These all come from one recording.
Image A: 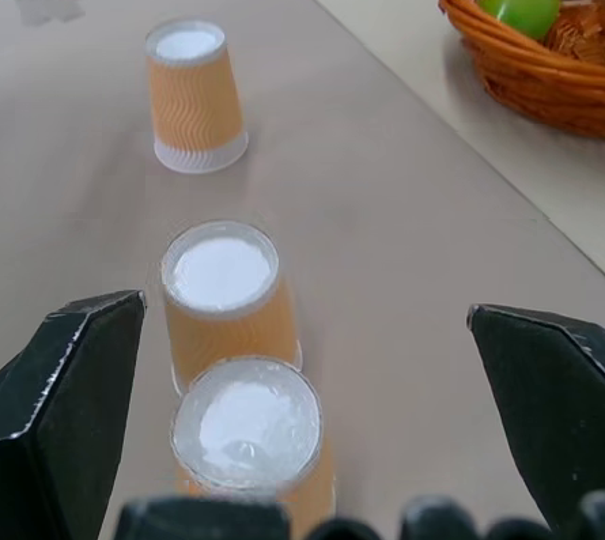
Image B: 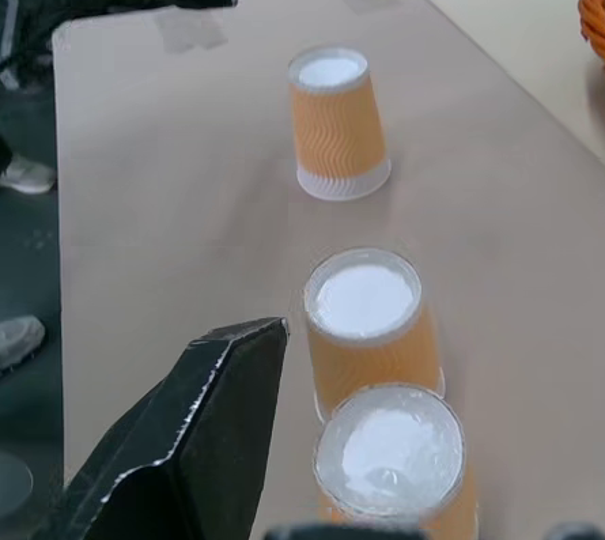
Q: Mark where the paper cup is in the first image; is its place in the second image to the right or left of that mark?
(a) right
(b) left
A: (a) right
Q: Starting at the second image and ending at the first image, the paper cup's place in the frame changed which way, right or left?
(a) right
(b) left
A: (b) left
